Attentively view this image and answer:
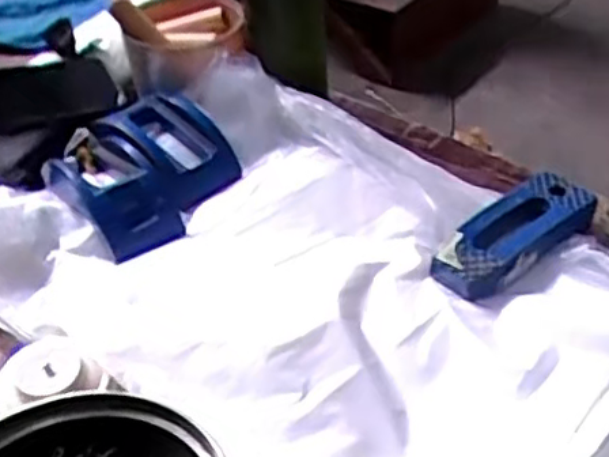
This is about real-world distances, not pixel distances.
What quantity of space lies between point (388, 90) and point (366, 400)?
184.6cm

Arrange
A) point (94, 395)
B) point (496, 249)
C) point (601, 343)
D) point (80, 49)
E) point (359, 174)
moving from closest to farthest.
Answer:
point (94, 395) < point (601, 343) < point (496, 249) < point (359, 174) < point (80, 49)

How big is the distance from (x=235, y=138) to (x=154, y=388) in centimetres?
29.3

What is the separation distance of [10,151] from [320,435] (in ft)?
1.278

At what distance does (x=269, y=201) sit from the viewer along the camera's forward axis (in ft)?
2.139

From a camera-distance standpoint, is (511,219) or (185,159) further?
(185,159)

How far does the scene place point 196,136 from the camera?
69.0 cm

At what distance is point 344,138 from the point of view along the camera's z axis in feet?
2.170

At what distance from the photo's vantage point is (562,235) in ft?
1.918

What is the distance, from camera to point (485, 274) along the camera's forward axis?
553 mm

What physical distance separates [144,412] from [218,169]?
0.924ft

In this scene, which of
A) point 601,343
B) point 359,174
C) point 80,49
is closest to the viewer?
point 601,343

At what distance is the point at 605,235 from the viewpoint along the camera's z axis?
60.4 centimetres

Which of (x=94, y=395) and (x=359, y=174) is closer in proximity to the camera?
(x=94, y=395)

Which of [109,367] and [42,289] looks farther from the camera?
[42,289]

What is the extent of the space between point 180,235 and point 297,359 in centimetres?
17.7

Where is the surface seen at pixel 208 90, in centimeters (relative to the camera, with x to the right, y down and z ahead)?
(-8.1, -11.7, 70.9)

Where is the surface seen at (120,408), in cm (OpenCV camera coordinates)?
(-9.5, 9.3, 43.7)

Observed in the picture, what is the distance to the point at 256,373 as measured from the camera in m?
0.482

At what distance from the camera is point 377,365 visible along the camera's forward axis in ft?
1.636

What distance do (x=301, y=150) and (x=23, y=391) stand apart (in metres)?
0.310

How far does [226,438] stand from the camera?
0.444 metres

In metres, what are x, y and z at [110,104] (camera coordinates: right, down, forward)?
(-0.174, -0.112, 0.757)
